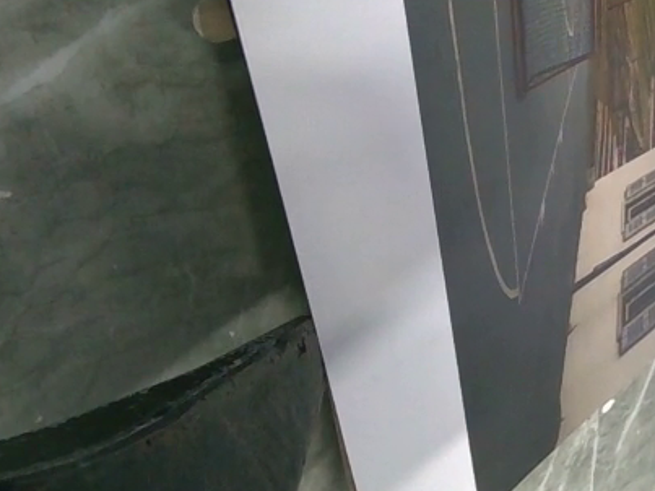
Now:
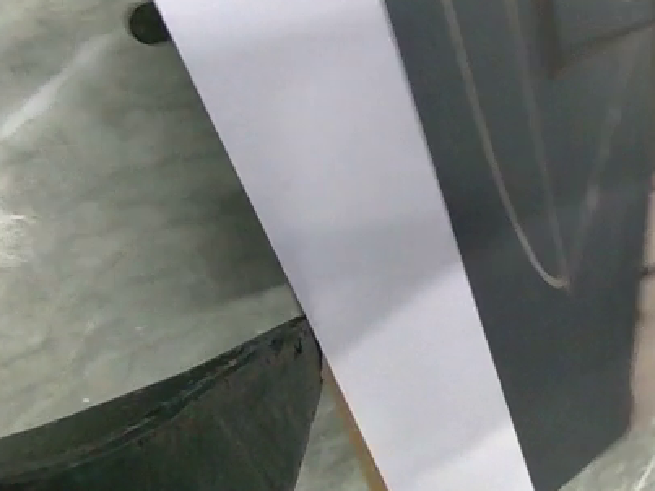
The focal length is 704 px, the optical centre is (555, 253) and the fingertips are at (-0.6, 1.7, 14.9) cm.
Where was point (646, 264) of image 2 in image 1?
[575, 277]
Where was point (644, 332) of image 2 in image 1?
[571, 342]
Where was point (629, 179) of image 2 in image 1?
[567, 197]
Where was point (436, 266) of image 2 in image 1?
[422, 273]
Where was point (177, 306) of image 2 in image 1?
[154, 304]
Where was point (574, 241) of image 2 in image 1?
[527, 254]
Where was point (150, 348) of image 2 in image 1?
[119, 356]
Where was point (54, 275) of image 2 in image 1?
[32, 265]
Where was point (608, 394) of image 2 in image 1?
[543, 404]
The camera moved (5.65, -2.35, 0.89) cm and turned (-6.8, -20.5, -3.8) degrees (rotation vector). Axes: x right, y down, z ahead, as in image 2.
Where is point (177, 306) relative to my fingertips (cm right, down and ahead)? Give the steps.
In image 1: (154, 304)
Lens distortion: small
Corrected for the turn = (154, 304) rotated by (6.8, 20.5, 3.8) degrees = (442, 203)
Shift in x = 442 - 177 = 265 px
Pixels from centre = 442 - 555 = -113 px
Depth = (focal length * move right - pixels from centre * move ahead) / shift = (704 * 5.65 - (-113) * 0.89) / 265 = (3977.6 - (-100.57)) / 265 = 4078.17 / 265 = 15.4 cm
Right of the camera = (x - centre x) * depth / focal length = (177 - 555) * 15.4 / 704 = -8.3 cm
Down from the camera = (y - centre y) * depth / focal length = (306 - 253) * 15.4 / 704 = 1.2 cm
From the fingertips = (right, down, depth) - fingertips = (-8.3, 1.2, 15.4) - (-0.6, 1.7, 14.9) = (-7.7, -0.5, 0.5) cm
Between the fingers? no
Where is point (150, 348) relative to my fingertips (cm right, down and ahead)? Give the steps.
In image 1: (119, 356)
Lens distortion: small
Corrected for the turn = (119, 356) rotated by (6.8, 20.5, 3.8) degrees = (414, 246)
Shift in x = 414 - 150 = 264 px
Pixels from centre = 414 - 555 = -141 px
Depth = (focal length * move right - pixels from centre * move ahead) / shift = (704 * 5.65 - (-141) * 0.89) / 264 = (3977.6 - (-125.49)) / 264 = 4103.09 / 264 = 15.5 cm
Right of the camera = (x - centre x) * depth / focal length = (150 - 555) * 15.5 / 704 = -8.9 cm
Down from the camera = (y - centre y) * depth / focal length = (348 - 253) * 15.5 / 704 = 2.1 cm
From the fingertips = (right, down, depth) - fingertips = (-8.9, 2.1, 15.5) - (-0.6, 1.7, 14.9) = (-8.3, 0.4, 0.6) cm
Between the fingers? no
